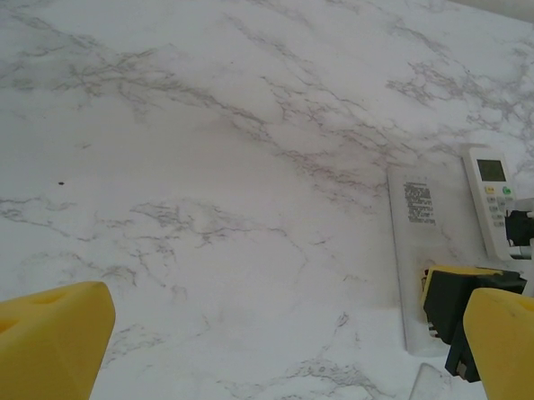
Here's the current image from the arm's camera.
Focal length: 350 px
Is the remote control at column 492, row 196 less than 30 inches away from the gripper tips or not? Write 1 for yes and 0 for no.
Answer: 1
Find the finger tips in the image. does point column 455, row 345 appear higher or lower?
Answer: lower
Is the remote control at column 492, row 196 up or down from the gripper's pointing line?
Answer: down
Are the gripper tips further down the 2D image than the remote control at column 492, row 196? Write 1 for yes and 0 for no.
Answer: 1
